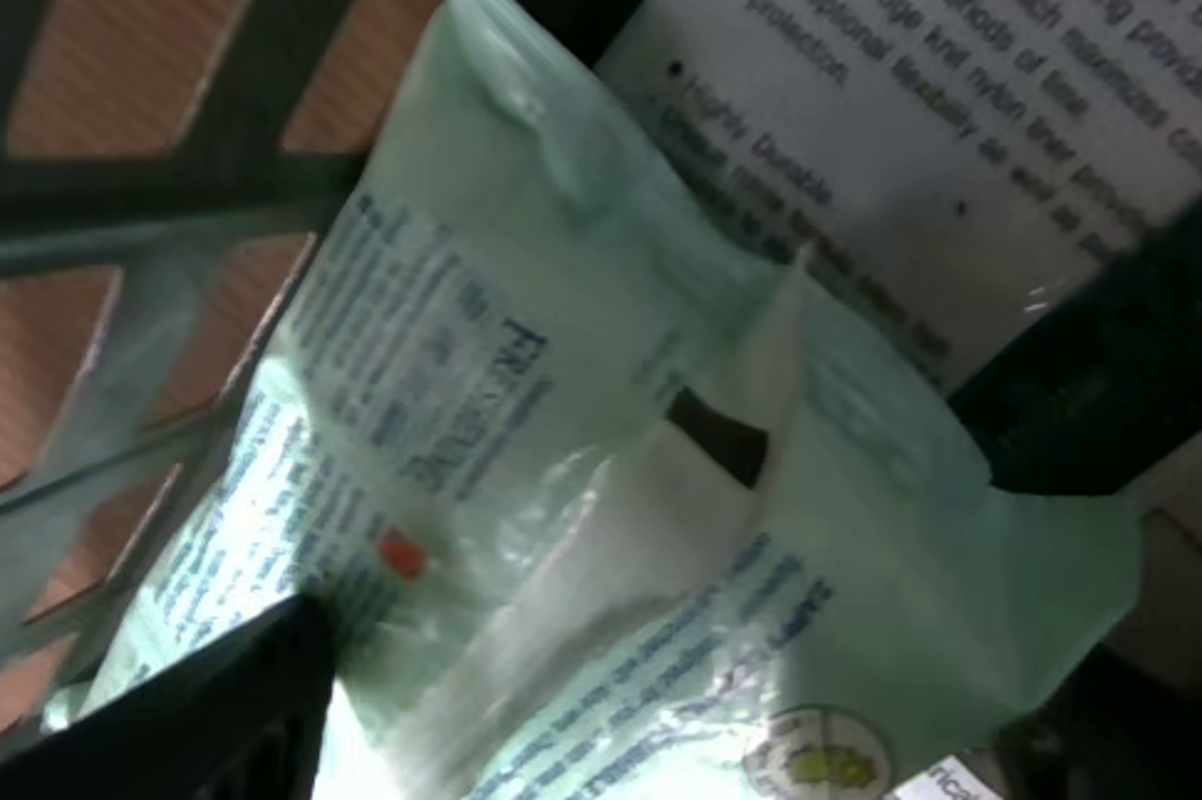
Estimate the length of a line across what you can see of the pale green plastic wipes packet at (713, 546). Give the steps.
True size ≈ 7.6 cm
Edges: (276, 333), (1035, 704)
Size in the image = √((1035 − 276)² + (704 − 333)²) = 845 px
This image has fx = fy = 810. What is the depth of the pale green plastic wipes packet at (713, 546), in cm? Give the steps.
Depth = focal length × true size ÷ size in the image = 810 × 7.6 ÷ 845 = 7.3 cm
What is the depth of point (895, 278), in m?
0.079
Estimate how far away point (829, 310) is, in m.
0.070
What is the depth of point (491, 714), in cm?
7.7
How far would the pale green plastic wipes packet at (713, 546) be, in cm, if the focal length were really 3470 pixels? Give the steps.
Depth = focal length × true size ÷ size in the image = 3470 × 7.6 ÷ 845 = 31.2 cm
